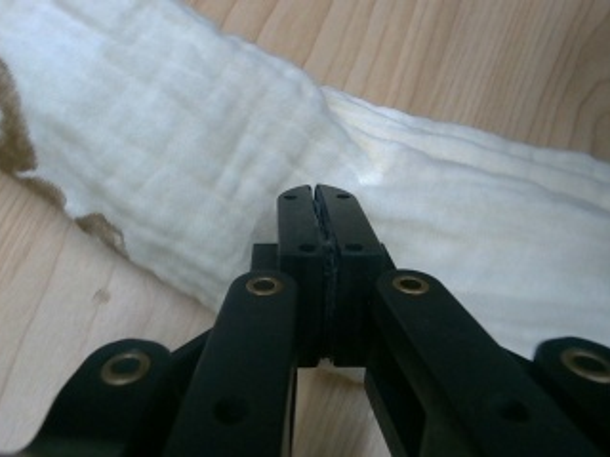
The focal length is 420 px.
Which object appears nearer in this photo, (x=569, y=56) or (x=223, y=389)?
(x=223, y=389)

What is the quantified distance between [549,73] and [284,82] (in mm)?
94

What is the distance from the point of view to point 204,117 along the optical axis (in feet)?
0.329

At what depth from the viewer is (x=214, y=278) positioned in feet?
0.316

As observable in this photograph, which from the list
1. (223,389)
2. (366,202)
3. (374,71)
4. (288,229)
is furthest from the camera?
(374,71)

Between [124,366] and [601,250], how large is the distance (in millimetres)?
109

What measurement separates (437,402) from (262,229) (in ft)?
0.186

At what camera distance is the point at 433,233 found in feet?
0.338

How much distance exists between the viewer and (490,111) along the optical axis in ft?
0.442

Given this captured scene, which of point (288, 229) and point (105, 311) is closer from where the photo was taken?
point (288, 229)

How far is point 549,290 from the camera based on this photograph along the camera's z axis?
101mm

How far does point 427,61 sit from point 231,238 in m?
0.094

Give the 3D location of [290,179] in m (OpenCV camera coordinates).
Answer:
(-0.004, -0.012, 0.103)

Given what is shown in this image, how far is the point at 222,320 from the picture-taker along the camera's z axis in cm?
6.4

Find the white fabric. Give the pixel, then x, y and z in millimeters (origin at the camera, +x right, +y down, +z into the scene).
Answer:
[195, 124], at (-27, -25, 99)

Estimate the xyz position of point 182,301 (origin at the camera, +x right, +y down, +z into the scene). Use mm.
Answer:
(-32, 19, 106)

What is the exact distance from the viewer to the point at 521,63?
0.469ft

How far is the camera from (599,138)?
0.436ft
